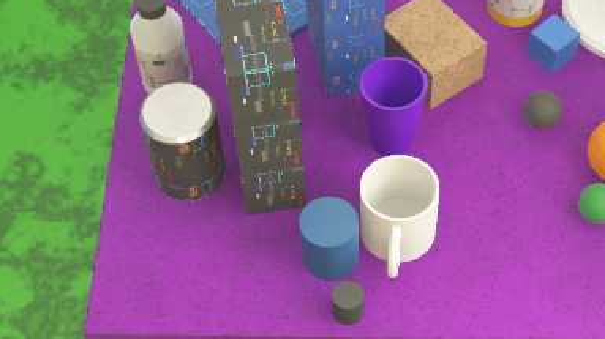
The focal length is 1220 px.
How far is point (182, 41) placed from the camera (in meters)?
1.27

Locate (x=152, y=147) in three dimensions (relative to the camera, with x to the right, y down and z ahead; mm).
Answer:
(-145, -21, 1179)

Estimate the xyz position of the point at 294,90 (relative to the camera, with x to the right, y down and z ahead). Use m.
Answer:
(-0.007, -0.070, 1.074)

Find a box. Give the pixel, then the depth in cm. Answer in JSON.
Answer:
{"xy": [259, 78], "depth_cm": 105.2}

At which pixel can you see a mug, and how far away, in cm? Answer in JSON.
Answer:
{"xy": [398, 197], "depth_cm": 123.0}

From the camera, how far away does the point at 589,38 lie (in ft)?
4.33

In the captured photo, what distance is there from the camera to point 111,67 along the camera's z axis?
7.753 feet

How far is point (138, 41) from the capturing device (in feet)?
4.10

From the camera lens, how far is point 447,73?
4.145ft

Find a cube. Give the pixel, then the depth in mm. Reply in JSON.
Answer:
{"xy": [553, 43], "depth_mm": 1292}

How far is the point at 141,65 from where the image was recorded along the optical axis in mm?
1287

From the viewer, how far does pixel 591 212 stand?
46.60 inches

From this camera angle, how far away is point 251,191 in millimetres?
1196
